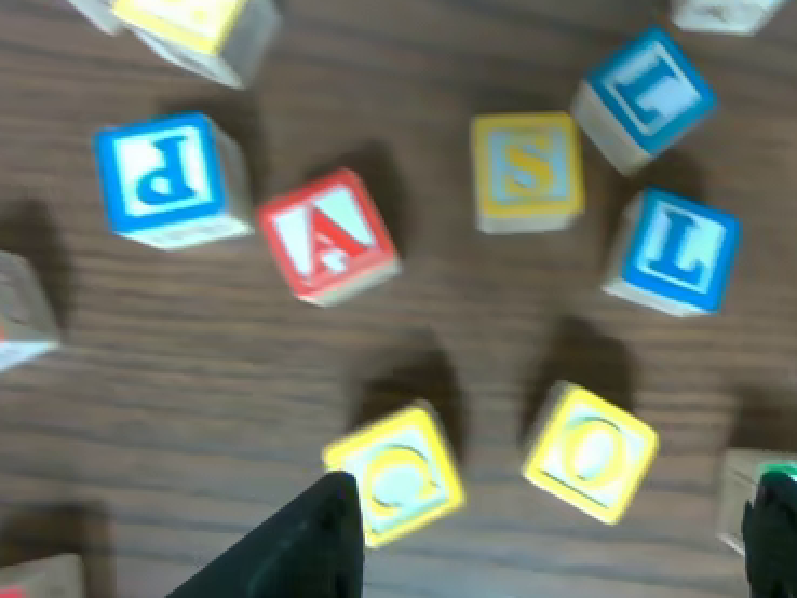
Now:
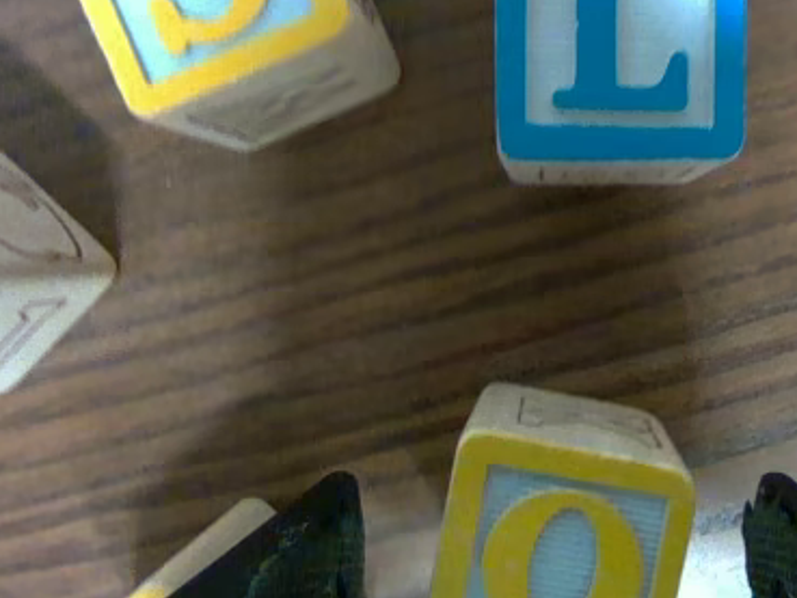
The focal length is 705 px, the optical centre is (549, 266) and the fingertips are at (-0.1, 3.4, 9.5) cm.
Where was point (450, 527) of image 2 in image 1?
[550, 424]
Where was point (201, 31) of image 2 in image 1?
[520, 190]
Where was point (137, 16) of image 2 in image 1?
[497, 176]
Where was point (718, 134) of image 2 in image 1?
[709, 300]
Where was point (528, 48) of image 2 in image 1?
[644, 241]
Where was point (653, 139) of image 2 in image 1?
[682, 292]
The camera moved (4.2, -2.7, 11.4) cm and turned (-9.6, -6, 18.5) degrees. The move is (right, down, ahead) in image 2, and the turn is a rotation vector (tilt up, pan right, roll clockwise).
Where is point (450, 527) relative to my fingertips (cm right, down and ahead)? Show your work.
In image 1: (550, 424)
Lens distortion: small
Corrected for the turn = (550, 424) rotated by (9.6, 6, -18.5) degrees = (653, 286)
Parallax in y = 286 - 527 = -241 px
Pixels from centre = 286 - 266 = 20 px
Depth = (focal length * move down - pixels from centre * move ahead) / parallax = (705 * (-2.7) - 20 * 11.4) / (-241) = (-1903.5 - 228) / (-241) = -2131.5 / (-241) = 8.8 cm
Right of the camera = (x - centre x) * depth / focal length = (450 - 549) * 8.8 / 705 = -1.2 cm
Down from the camera = (y - centre y) * depth / focal length = (527 - 266) * 8.8 / 705 = 3.3 cm
Offset = (right, down, depth) - fingertips = (-1.2, 3.3, 8.8) - (-0.1, 3.4, 9.5) = (-1.1, -0.1, -0.7) cm
Would the fingertips close on that exact spot? yes
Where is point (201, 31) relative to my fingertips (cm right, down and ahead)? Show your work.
In image 1: (520, 190)
Lens distortion: small
Corrected for the turn = (520, 190) rotated by (9.6, 6, -18.5) degrees = (550, 71)
Parallax in x = 550 - 201 = 349 px
Pixels from centre = 550 - 549 = 1 px
Depth = (focal length * move right - pixels from centre * move ahead) / parallax = (705 * 4.2 - 1 * 11.4) / 349 = (2961 - 11.4) / 349 = 2949.6 / 349 = 8.5 cm
Right of the camera = (x - centre x) * depth / focal length = (201 - 549) * 8.5 / 705 = -4.2 cm
Down from the camera = (y - centre y) * depth / focal length = (31 - 266) * 8.5 / 705 = -2.8 cm
Offset = (right, down, depth) - fingertips = (-4.2, -2.8, 8.5) - (-0.1, 3.4, 9.5) = (-4.1, -6.2, -1.0) cm
Would the fingertips close on that exact spot? no
